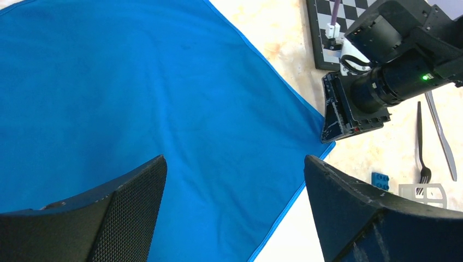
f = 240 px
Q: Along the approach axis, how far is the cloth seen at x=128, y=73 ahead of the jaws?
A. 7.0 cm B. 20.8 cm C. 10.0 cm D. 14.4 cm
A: B
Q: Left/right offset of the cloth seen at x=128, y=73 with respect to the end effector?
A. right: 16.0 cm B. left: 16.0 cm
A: B
